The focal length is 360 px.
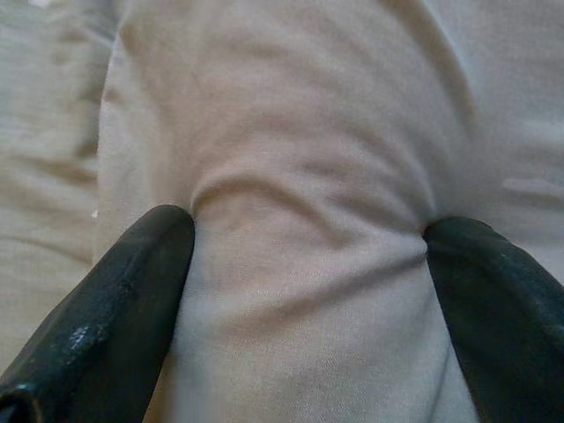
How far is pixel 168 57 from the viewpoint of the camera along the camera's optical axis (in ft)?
0.348

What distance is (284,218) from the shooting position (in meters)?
0.082

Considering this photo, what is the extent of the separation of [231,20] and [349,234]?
0.201 ft

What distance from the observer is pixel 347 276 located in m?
0.077

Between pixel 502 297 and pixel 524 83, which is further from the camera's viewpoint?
pixel 524 83

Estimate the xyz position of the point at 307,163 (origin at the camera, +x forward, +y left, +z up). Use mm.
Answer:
(81, -5, 11)

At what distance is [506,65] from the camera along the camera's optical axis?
3.81 inches

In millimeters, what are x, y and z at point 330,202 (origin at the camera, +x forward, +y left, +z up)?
(81, -10, 2)

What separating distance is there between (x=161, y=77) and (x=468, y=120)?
88 mm

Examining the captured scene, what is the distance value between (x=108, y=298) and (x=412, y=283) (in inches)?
2.59

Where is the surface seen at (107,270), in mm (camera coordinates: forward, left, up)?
(69, 34, -11)

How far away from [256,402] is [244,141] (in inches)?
2.25

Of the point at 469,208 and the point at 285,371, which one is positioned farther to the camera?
the point at 469,208

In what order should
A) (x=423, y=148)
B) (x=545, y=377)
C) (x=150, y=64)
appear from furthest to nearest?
1. (x=150, y=64)
2. (x=423, y=148)
3. (x=545, y=377)

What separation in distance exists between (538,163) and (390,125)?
0.143ft

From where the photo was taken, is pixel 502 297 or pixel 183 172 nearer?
pixel 502 297

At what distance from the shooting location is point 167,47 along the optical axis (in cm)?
10.7

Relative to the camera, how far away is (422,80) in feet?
0.277

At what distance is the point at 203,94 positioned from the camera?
0.094 m

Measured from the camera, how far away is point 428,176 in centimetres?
9.0

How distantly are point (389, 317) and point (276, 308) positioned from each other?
2.5 cm

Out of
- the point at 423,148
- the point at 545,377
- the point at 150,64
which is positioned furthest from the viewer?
the point at 150,64

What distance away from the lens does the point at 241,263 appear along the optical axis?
0.271ft
